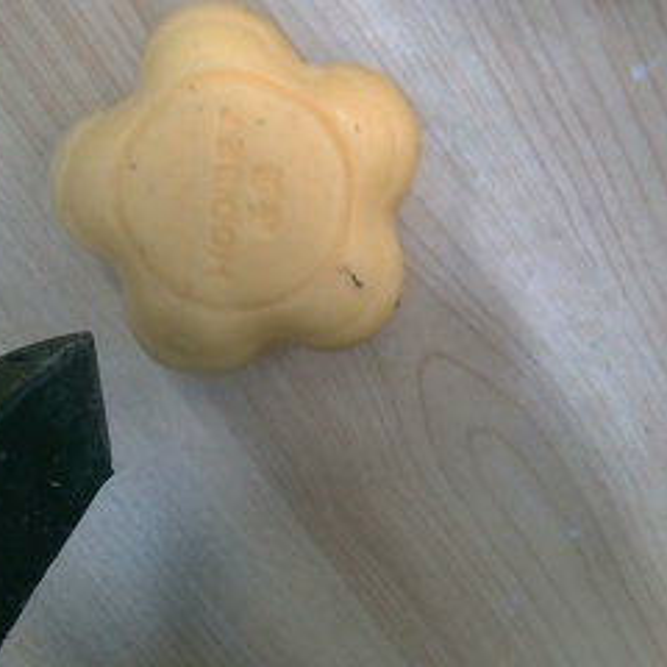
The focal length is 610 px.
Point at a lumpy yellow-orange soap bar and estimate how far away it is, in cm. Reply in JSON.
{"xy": [232, 179], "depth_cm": 9.7}
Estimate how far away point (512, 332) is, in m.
0.139
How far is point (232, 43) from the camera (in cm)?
9.7
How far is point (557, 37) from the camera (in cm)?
13.1
